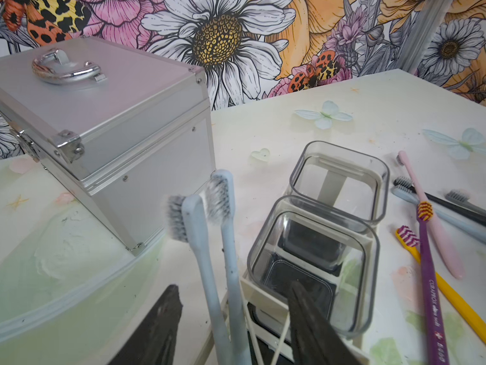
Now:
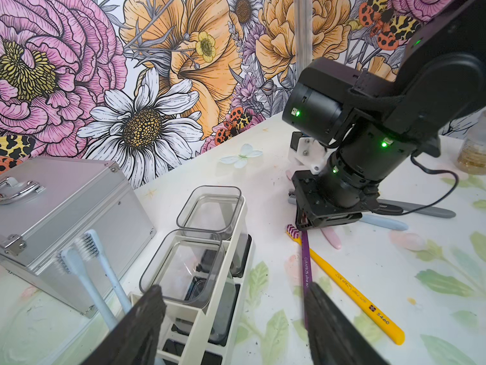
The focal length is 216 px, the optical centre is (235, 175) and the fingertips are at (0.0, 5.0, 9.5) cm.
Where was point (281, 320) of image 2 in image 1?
[390, 352]
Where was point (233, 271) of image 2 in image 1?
[330, 265]
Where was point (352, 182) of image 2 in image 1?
out of view
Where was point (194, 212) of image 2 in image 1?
[300, 174]
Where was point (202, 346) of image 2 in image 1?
out of view
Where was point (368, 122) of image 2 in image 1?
out of view
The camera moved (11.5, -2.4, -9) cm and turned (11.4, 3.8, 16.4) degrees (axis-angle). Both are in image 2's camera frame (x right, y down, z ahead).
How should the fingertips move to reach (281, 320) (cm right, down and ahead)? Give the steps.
Same point in image 1: (390, 352)
Lens distortion: small
Without the rotation = (390, 352) rotated by (-11.4, -3.8, -16.4) degrees = (449, 363)
Disparity in x = 449 − 281 = 168 px
Pixels from centre = 449 − 235 = 214 px
Depth = (focal length × move right − pixels from centre × move ahead) ÷ disparity = (216 × 11.5 − 214 × (-9)) ÷ 168 = (2484 − (-1926)) ÷ 168 = 4410 ÷ 168 = 26.2 cm
Right of the camera ≈ 5.5 cm
Down from the camera ≈ 16.5 cm
Offset = (right, down, depth) − fingertips = (5.5, 16.5, 26.2) − (0.0, 5.0, 9.5) = (5.5, 11.5, 16.7) cm
Is that point where the fingertips would close? no
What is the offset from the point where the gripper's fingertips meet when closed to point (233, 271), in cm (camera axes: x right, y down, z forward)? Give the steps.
Same point in image 1: (330, 265)
Lens distortion: small
Without the rotation = (330, 265) rotated by (-11.4, -3.8, -16.4) degrees = (351, 284)
Disparity in x = 351 − 233 = 118 px
Pixels from centre = 351 − 235 = 116 px
Depth = (focal length × move right − pixels from centre × move ahead) ÷ disparity = (216 × 11.5 − 116 × (-9)) ÷ 118 = (2484 − (-1044)) ÷ 118 = 3528 ÷ 118 = 29.9 cm
Right of the camera ≈ -0.4 cm
Down from the camera ≈ 12.4 cm
Offset = (right, down, depth) − fingertips = (-0.4, 12.4, 29.9) − (0.0, 5.0, 9.5) = (-0.4, 7.4, 20.4) cm
Is that point where the fingertips would close? no
